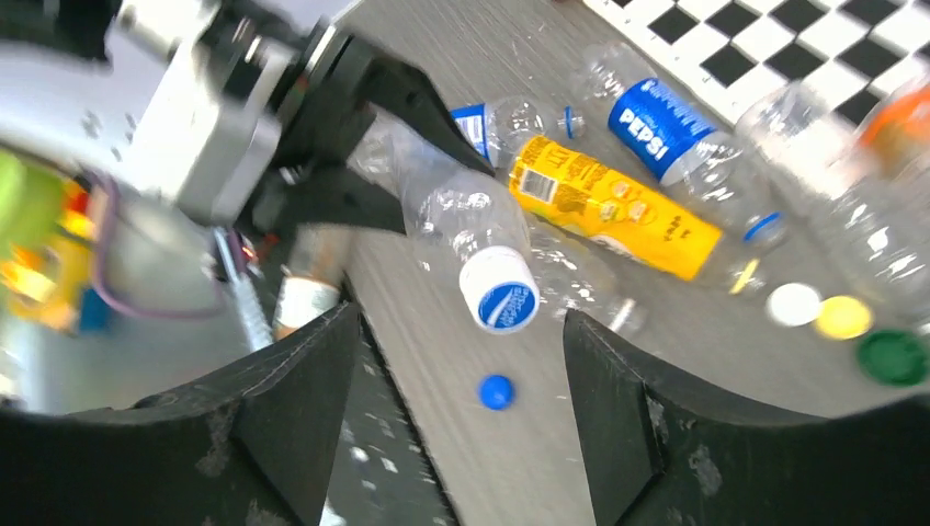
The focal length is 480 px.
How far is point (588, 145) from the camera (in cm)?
44.6
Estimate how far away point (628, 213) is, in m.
0.363
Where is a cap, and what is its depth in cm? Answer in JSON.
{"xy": [498, 287], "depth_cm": 19.3}
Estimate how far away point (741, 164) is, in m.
0.360
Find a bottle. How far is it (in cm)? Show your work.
Location: (689, 152)
Edges: (584, 64), (783, 238)
Apparent size = √((783 - 584)² + (238 - 64)²) = 264 px
Physical size ≈ 22.1 cm
Distance from the camera = focal length · physical size / apparent size = 480 · 22.1 / 264 = 40.2 cm
